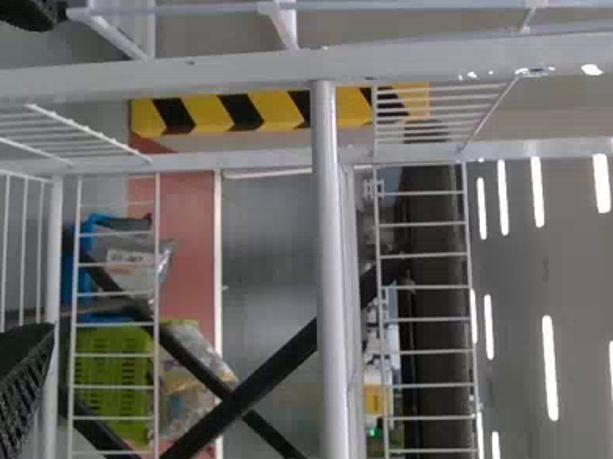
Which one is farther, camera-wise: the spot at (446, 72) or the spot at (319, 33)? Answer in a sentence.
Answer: Of the spot at (446, 72) and the spot at (319, 33), the one sitting further away is the spot at (319, 33).
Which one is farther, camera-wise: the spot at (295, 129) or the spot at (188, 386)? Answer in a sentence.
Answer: Of the spot at (295, 129) and the spot at (188, 386), the one sitting further away is the spot at (295, 129).
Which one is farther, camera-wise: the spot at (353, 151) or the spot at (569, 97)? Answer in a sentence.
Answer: Of the spot at (353, 151) and the spot at (569, 97), the one sitting further away is the spot at (569, 97).
